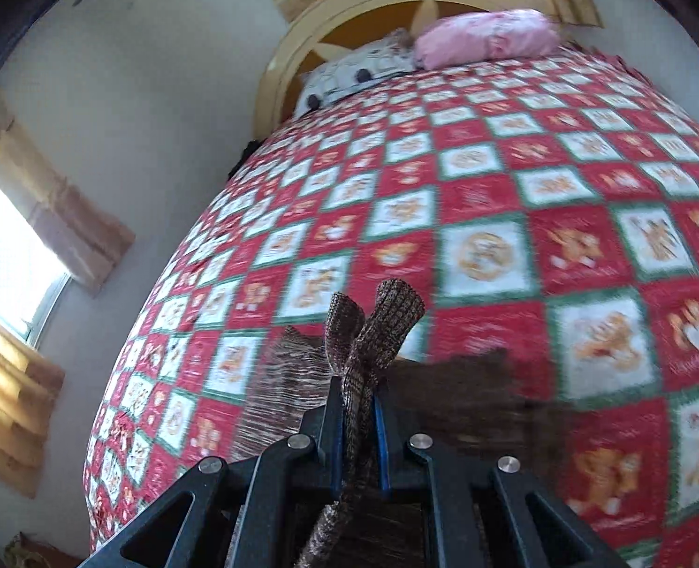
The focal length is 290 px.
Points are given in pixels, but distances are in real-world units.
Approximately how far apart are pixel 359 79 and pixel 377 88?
15.3 cm

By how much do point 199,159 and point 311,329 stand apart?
2.01m

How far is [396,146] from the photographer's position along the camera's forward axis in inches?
18.78

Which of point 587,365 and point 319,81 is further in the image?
point 319,81

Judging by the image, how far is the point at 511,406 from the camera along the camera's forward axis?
15.0 centimetres

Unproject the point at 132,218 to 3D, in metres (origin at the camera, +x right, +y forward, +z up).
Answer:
(-1.251, 1.292, 0.412)

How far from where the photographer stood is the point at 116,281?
119.4 centimetres

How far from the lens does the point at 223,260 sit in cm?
52.3

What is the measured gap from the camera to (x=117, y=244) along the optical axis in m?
1.17

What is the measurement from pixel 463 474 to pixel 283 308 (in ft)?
0.99

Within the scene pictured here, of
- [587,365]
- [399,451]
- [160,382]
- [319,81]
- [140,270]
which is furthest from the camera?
[140,270]

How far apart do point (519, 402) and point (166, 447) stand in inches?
16.37

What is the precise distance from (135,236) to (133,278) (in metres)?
0.24

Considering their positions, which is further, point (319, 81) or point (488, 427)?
point (319, 81)

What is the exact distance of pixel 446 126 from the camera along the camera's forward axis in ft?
1.47

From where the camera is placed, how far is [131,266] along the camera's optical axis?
1.28m

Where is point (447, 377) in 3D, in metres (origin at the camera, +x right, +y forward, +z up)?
(0.069, 0.185, -0.064)

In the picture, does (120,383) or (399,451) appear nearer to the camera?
(399,451)

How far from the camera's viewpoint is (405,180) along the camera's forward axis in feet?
1.26

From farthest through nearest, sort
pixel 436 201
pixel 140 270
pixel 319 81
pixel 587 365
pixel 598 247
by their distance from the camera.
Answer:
pixel 140 270
pixel 319 81
pixel 436 201
pixel 598 247
pixel 587 365

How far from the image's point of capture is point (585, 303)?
16.8 cm

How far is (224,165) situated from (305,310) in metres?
2.01

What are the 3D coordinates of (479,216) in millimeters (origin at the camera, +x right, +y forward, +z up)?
(134, 275, 73)
